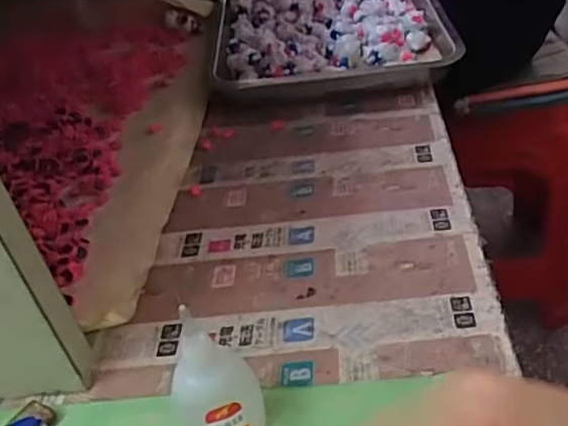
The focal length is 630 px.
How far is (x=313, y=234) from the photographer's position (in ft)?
1.577

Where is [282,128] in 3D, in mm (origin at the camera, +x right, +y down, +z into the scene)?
(0, -81, 612)

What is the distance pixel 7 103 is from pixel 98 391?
0.388 metres

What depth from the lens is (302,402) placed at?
357 millimetres

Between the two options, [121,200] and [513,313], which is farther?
[513,313]

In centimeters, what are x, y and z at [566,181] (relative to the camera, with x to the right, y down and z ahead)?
(53.0, -6.0, 113.2)

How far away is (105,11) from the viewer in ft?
2.766

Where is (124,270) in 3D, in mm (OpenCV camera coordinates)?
(-112, 42, 459)

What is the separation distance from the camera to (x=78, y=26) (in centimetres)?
84.1

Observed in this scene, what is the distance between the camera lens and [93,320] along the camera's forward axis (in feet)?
1.335

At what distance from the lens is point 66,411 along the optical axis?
0.380 m

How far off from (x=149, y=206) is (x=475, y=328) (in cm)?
28.4

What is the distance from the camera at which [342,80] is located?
622 mm

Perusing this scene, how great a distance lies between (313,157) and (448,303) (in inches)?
8.63

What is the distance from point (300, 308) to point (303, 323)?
14 millimetres

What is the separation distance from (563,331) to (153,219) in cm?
107.9

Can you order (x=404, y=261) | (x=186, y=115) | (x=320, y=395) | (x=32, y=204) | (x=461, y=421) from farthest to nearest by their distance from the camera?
(x=186, y=115), (x=32, y=204), (x=404, y=261), (x=320, y=395), (x=461, y=421)

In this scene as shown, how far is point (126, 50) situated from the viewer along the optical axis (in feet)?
2.601

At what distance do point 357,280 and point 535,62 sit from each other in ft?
2.781

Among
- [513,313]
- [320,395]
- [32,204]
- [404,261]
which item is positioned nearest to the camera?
[320,395]

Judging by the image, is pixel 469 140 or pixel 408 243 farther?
pixel 469 140

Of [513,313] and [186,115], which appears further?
[513,313]

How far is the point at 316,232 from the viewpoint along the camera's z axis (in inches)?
18.92
